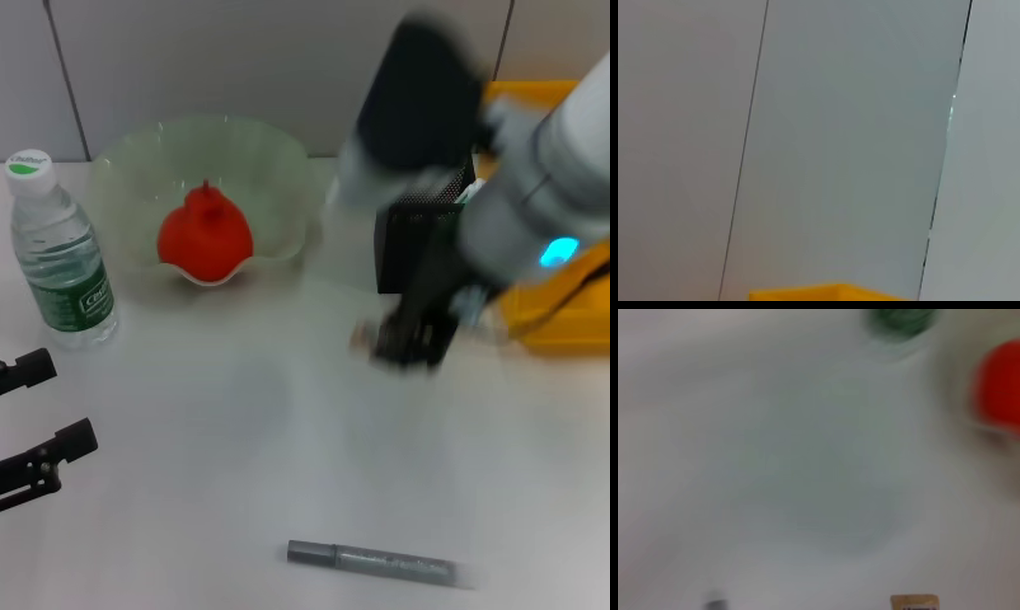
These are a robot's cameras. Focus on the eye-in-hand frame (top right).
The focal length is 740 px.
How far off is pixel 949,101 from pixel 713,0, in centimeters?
roughly 46.8 cm
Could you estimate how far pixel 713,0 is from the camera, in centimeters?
roughly 61.2 cm
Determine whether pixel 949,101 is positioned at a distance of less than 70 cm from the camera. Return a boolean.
false
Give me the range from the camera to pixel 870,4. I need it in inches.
roughly 31.7 in
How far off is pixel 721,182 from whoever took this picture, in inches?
roughly 25.5 in
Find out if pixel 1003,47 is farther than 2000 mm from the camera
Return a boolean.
false
